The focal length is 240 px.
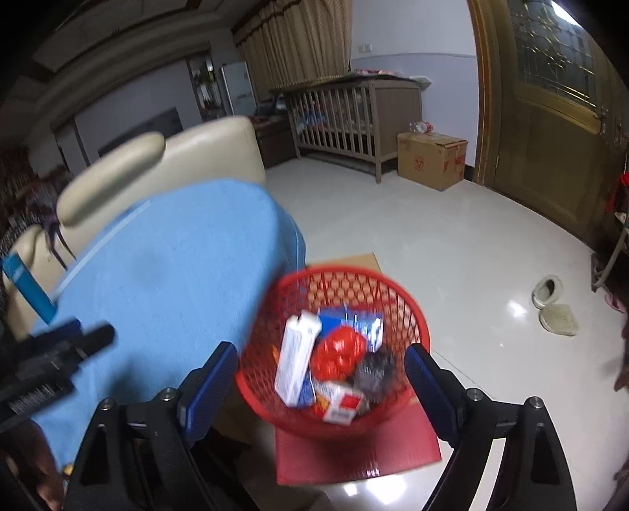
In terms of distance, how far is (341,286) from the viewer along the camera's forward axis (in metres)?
0.37

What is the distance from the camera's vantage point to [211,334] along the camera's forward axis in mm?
249

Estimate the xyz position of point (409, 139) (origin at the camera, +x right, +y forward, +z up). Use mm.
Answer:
(695, 1544, 1053)

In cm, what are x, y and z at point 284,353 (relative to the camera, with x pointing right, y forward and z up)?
(-4.6, 31.1, -10.3)

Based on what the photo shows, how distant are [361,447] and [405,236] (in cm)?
118.3

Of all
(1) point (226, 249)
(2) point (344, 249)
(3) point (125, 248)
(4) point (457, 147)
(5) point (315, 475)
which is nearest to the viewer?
(5) point (315, 475)

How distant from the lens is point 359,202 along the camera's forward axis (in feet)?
5.35

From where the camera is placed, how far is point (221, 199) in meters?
0.53

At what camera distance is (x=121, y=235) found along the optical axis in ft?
1.80

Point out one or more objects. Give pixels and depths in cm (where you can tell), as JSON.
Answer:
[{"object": "white carton", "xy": [297, 360], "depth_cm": 28.9}, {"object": "red crumpled bag", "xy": [339, 352], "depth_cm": 27.4}, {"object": "red mesh basket", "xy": [409, 310]}, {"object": "blue packet", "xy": [346, 320], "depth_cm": 32.4}]

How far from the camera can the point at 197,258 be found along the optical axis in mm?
362

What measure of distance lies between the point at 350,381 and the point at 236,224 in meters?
0.33

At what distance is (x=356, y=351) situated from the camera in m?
0.28

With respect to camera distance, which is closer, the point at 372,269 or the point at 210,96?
the point at 372,269

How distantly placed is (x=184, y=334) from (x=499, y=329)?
1.06 m

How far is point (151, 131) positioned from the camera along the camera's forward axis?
9.897 feet

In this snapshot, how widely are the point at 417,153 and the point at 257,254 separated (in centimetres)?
174.7

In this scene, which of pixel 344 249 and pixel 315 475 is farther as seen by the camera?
pixel 344 249
